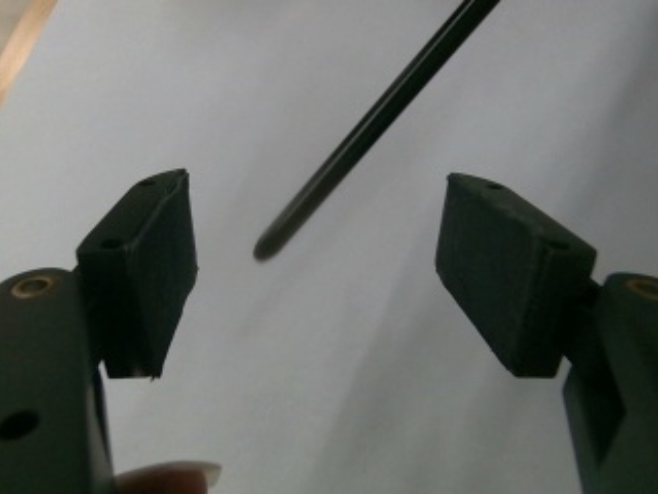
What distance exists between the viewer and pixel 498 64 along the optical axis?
0.557 feet

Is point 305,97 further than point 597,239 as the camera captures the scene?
Yes

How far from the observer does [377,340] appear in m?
0.161

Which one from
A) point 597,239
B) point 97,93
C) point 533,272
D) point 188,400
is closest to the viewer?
point 533,272

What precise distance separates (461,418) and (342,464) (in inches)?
1.72

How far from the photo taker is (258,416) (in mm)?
171

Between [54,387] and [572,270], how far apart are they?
8.2cm

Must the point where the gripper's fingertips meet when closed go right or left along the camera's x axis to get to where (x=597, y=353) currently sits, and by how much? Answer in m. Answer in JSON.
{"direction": "right", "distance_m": 0.048}

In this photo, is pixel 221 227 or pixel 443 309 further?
pixel 221 227

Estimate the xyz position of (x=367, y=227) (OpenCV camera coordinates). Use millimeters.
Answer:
(14, -7, 174)

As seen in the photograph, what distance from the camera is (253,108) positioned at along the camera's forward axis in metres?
0.213

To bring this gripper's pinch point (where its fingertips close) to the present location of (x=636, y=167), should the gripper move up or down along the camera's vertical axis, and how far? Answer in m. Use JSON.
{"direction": "up", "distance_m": 0.020}

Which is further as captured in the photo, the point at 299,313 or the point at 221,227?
the point at 221,227

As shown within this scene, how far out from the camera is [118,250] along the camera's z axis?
0.245ft

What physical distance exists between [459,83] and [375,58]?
39 millimetres

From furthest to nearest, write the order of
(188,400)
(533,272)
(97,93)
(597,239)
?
(97,93) → (188,400) → (597,239) → (533,272)

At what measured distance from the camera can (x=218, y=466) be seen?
162 mm

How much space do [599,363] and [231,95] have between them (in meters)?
0.197

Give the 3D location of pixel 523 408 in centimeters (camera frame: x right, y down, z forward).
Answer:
(5.8, 4.9, 13.9)

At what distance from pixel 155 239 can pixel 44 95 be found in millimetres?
283

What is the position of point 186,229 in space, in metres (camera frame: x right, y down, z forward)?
(-0.036, -0.004, 0.109)

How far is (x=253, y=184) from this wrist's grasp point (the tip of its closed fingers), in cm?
10.0

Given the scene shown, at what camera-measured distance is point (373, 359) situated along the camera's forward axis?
16.0cm

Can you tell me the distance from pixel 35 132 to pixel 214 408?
0.234m

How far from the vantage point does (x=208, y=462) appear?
17.4 cm

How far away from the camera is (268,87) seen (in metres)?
0.212

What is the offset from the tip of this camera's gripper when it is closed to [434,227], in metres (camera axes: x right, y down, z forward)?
(0.042, -0.002, 0.056)
